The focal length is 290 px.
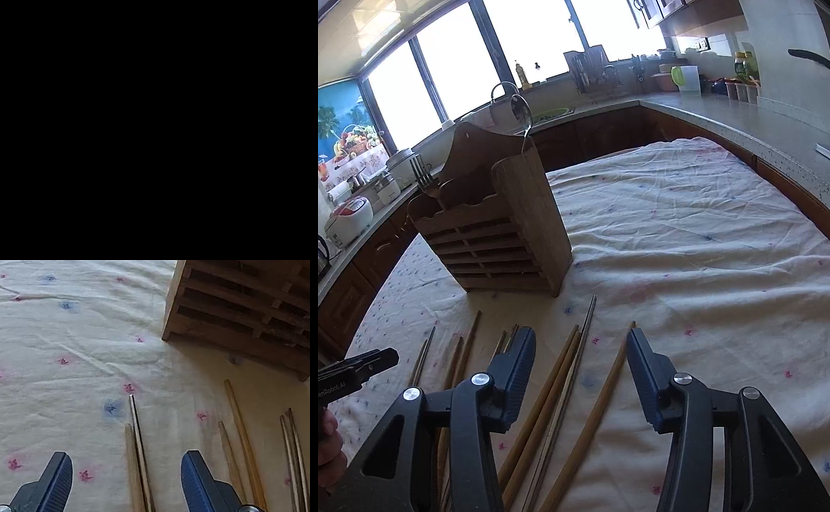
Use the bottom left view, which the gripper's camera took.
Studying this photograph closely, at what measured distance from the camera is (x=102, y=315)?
223 millimetres

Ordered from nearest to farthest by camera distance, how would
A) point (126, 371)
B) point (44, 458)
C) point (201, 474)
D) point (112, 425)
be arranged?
point (201, 474)
point (44, 458)
point (112, 425)
point (126, 371)

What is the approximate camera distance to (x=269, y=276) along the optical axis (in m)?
0.172

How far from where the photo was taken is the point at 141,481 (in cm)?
15.4

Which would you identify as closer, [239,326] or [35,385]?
[35,385]

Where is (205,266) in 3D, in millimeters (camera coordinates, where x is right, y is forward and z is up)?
(33, 173, 76)

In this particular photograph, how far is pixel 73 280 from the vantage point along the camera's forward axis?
0.789 feet

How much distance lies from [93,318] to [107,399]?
0.075 meters

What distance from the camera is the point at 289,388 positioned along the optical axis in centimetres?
23.2

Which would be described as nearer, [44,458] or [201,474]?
[201,474]

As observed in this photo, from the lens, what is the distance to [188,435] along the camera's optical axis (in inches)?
7.05

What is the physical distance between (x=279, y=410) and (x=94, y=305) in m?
0.170

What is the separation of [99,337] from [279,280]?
134 millimetres

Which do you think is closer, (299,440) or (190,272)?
(190,272)

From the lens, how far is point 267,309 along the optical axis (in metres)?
0.192

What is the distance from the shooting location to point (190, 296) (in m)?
0.194

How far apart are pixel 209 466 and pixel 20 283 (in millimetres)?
210

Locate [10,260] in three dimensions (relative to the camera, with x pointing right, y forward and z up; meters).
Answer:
(-0.139, 0.241, 0.125)

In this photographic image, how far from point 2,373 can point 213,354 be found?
0.157 meters

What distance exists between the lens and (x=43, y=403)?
16.5 centimetres

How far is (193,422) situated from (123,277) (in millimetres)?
156

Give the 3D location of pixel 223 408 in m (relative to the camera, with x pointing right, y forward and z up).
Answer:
(0.048, 0.199, -0.016)

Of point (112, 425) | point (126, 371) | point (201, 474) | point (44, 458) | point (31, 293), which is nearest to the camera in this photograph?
point (201, 474)
